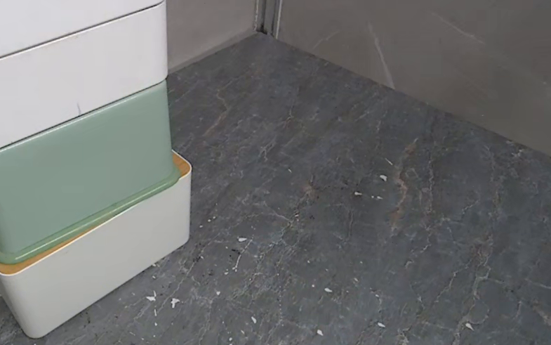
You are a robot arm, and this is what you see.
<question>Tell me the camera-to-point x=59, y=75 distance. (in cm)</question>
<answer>Around 31.4 centimeters.</answer>
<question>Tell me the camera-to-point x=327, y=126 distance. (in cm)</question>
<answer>Around 71.6 centimeters.</answer>
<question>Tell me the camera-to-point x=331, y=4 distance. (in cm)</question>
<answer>Around 90.5 centimeters.</answer>
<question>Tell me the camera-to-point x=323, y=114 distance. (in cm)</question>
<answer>Around 73.9 centimeters.</answer>
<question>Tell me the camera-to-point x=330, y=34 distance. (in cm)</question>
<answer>Around 93.0 centimeters.</answer>
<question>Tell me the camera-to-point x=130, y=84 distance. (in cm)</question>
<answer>Around 36.4 centimeters.</answer>
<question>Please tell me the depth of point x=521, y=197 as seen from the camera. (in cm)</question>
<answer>Maybe 63.7 centimeters.</answer>
